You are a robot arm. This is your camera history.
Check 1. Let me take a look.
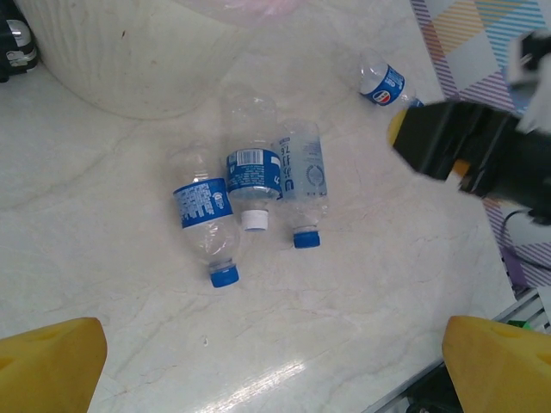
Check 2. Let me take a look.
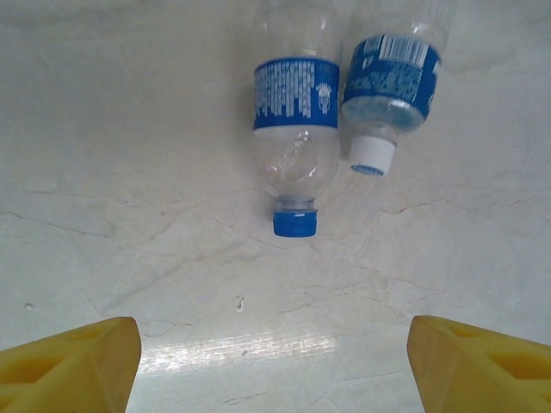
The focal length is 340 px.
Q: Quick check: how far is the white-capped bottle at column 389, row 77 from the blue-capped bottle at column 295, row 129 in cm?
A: Approx. 7.5cm.
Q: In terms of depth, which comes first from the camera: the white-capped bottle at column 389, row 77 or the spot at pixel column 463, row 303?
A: The white-capped bottle at column 389, row 77.
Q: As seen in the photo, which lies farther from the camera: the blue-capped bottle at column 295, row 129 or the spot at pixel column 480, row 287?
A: The spot at pixel column 480, row 287.
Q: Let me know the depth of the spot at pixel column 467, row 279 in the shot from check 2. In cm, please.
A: Approx. 31.8cm.
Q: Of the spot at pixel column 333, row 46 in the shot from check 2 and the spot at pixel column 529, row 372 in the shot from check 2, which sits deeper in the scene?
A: The spot at pixel column 333, row 46 in the shot from check 2.
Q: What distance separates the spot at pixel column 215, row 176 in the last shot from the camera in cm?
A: Approx. 24.5cm.
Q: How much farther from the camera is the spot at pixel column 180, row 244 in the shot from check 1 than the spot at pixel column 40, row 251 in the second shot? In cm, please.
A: 16.9cm.
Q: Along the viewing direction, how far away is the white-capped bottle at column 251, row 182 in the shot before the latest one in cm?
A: Approx. 37.8cm.
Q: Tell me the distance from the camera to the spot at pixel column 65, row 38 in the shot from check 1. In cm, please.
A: Approx. 27.3cm.
